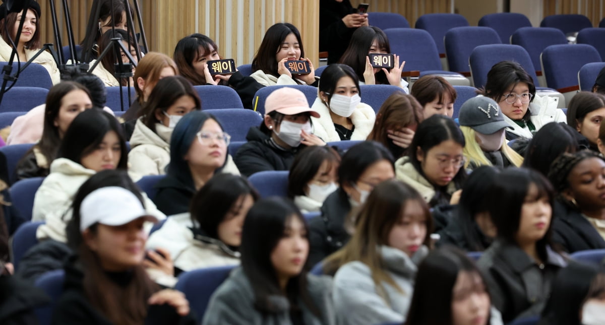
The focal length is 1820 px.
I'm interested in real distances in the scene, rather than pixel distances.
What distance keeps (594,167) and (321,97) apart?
2.87m

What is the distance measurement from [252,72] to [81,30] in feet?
14.6

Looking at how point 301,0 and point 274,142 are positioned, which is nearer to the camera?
point 274,142

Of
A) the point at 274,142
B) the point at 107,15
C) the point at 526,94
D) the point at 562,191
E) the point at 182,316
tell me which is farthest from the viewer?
the point at 107,15

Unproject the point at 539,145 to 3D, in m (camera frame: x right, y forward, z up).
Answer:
(0.85, 6.55, 0.06)

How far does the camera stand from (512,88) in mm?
8664

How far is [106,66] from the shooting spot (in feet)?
33.8

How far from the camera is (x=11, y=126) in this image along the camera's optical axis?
7.27m

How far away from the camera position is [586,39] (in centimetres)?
1480

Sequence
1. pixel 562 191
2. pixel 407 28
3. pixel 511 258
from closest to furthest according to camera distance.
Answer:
1. pixel 511 258
2. pixel 562 191
3. pixel 407 28

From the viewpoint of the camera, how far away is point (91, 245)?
410cm

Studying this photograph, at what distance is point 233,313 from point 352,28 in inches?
317

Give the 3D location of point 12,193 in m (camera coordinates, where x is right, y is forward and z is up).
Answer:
(-0.89, 5.61, -0.09)

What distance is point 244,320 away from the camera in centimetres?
398

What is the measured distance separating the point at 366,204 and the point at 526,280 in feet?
1.50

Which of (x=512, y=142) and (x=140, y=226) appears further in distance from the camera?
(x=512, y=142)

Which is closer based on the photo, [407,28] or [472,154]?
[472,154]

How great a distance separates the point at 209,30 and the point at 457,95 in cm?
273

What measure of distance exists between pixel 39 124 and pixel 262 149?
857 millimetres

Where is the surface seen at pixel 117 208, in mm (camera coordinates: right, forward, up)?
(-413, 4062, -102)

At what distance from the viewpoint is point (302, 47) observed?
1017cm

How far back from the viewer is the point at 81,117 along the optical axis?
565 centimetres

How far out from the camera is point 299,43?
10109 mm
